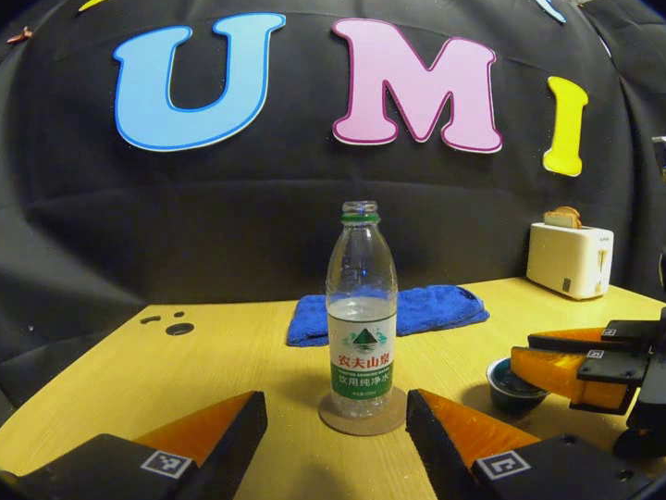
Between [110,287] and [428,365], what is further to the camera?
[110,287]

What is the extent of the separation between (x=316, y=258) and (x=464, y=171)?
34.9 centimetres

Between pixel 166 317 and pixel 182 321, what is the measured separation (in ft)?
0.177

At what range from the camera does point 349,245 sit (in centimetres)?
22.5

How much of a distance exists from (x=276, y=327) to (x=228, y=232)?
0.202 metres

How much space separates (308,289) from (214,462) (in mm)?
503

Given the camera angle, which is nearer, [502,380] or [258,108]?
[502,380]

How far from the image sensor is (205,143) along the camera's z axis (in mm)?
427

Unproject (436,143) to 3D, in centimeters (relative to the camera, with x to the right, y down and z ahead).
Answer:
(19.0, -22.7, 50.2)

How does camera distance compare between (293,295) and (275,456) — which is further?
(293,295)

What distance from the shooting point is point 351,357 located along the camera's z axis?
23.2 cm

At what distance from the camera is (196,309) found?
545 millimetres

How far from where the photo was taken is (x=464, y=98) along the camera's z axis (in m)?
0.473

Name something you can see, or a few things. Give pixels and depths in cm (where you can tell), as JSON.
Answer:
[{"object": "white toaster", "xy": [569, 247], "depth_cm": 49.8}, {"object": "dark teacup", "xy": [510, 389], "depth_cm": 21.3}, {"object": "round coaster", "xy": [386, 422], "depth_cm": 23.5}, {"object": "clear water bottle", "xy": [362, 310]}, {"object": "wooden table", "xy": [182, 384], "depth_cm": 30.2}]

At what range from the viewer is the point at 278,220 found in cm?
51.1

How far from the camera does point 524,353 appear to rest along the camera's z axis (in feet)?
0.690

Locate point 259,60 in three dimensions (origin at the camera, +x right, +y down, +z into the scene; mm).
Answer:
(-124, -362, 396)

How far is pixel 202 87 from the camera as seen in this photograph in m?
0.397
